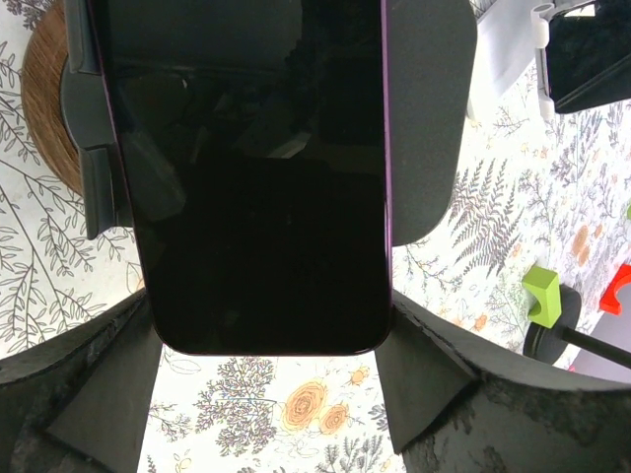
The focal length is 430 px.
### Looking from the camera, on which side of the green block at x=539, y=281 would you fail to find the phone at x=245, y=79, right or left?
Right

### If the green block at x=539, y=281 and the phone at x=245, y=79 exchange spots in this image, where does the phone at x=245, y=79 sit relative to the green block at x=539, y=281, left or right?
Right

